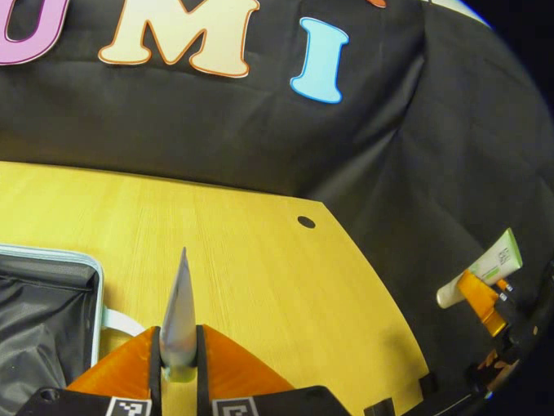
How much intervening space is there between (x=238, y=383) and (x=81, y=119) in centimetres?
64.5

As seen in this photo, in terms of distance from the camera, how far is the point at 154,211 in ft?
1.639

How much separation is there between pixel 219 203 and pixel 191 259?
0.230 metres

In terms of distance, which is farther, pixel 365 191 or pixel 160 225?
pixel 365 191

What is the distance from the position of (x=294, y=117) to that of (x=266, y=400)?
675 millimetres

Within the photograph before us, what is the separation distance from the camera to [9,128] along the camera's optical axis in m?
0.358

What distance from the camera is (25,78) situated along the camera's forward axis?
311 mm

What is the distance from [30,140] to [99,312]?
565mm

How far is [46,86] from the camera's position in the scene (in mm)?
355

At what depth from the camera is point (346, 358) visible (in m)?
0.363

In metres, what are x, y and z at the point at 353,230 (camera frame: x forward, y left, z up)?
(0.899, -0.277, -0.082)

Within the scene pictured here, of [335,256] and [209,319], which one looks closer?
[209,319]

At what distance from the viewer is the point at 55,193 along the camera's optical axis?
0.409 metres

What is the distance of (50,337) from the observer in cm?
18.3

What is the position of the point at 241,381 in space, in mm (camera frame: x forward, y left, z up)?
(80, 7, -75)

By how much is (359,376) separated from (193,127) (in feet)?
2.217

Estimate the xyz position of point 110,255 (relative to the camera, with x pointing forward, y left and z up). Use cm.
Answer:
(35.1, 26.3, -8.8)

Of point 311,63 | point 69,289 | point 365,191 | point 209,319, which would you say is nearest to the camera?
point 69,289

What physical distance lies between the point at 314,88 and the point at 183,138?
0.372 metres

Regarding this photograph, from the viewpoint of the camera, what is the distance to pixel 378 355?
0.390m

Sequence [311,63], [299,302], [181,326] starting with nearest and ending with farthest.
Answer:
[181,326] → [299,302] → [311,63]

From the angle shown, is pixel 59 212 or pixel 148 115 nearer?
pixel 59 212

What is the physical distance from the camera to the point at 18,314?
177 mm
